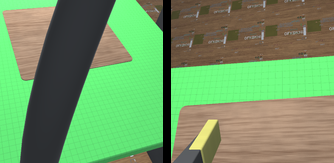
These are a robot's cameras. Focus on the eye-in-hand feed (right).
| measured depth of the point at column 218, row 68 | 0.30 metres |
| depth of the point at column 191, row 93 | 0.30 metres |
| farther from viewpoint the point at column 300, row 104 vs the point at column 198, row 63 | The point at column 198, row 63 |
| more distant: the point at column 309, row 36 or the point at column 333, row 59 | The point at column 309, row 36 |
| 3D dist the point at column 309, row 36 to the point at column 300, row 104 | 1.09 metres |
